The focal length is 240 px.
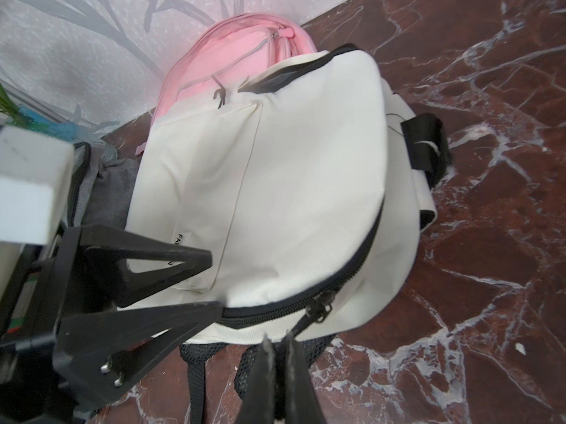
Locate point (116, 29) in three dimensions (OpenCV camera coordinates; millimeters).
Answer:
(-365, -374, 515)

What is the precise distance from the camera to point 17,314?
4.25 inches

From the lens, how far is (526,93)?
258 mm

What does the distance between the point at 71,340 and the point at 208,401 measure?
0.826 ft

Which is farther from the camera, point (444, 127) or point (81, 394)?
point (444, 127)

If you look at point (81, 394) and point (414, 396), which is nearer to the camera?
point (81, 394)

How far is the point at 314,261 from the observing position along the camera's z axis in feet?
0.491

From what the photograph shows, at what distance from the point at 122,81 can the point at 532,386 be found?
876 mm

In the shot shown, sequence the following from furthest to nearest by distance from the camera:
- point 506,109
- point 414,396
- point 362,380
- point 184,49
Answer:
point 184,49 → point 506,109 → point 362,380 → point 414,396

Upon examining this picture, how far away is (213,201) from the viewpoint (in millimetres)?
270

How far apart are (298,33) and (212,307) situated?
0.437m

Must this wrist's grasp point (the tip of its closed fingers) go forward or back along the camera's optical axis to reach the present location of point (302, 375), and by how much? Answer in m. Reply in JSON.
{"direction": "back", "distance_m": 0.021}

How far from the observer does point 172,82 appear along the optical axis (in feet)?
1.681

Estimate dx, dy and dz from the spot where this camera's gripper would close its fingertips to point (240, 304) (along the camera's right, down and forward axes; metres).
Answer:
(-0.027, 0.006, 0.061)

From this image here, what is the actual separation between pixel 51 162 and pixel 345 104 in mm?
207

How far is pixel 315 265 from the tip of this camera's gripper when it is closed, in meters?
0.060

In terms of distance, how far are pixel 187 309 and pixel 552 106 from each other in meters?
0.372

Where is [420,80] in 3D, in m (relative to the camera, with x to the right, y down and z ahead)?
(0.180, -0.161, 0.318)

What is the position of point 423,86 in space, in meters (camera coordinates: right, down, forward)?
(0.181, -0.152, 0.313)

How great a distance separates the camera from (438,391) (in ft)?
0.676

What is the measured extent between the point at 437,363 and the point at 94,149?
58.2 centimetres

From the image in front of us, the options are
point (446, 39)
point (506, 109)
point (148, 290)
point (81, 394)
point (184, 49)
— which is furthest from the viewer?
point (184, 49)

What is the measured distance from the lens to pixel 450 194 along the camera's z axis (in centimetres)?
25.5

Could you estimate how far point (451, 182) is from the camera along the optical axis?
0.259 m

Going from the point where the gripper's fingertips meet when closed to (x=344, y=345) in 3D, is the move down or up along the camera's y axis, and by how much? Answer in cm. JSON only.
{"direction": "down", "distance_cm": 7.9}

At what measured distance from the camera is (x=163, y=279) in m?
0.181

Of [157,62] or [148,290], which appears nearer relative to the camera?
[148,290]
